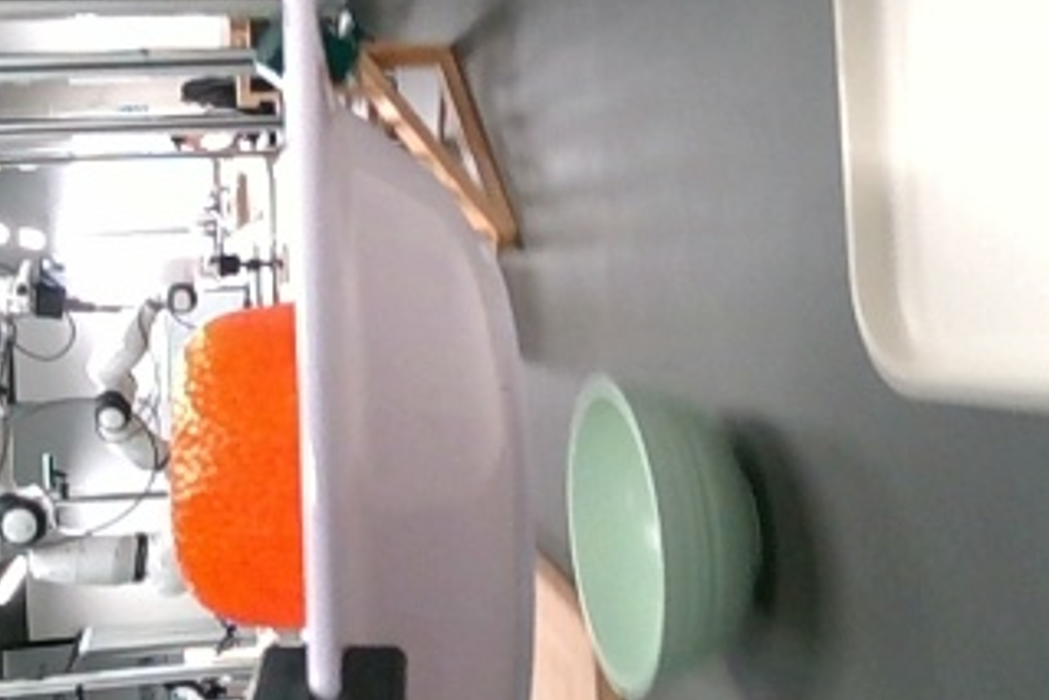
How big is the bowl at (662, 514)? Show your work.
Real span ≈ 11.6 cm
Edge pixels: (650, 393), (679, 671)
Span in the image = √((679 - 650)² + (671 - 393)²) = 280 px
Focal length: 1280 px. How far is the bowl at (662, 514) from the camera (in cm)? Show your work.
Distance from the camera = focal length × real span / span in the image = 1280 × 11.6 / 280 = 53.0 cm
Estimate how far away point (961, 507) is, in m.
0.384
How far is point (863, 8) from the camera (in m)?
0.422
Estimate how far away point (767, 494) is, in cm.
52.5
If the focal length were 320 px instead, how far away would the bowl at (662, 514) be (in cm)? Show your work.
Distance from the camera = focal length × real span / span in the image = 320 × 11.6 / 280 = 13.3 cm
